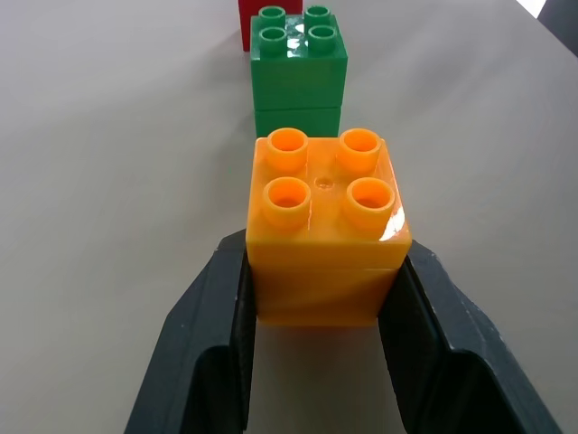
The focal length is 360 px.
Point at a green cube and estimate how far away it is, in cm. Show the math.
Position in the image: (298, 77)
Endpoints: (251, 59), (347, 54)
Span in the image = sqrt((347 - 251)^2 + (59 - 54)^2) = 96 px
Real span: about 3.0 cm
Depth = focal length * real span / span in the image = 360 * 3.0 / 96 = 11.2 cm
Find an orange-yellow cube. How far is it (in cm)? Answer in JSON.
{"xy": [324, 226], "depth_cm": 7.1}
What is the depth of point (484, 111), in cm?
15.0
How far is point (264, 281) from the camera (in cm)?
7.8
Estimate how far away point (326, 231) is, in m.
0.070
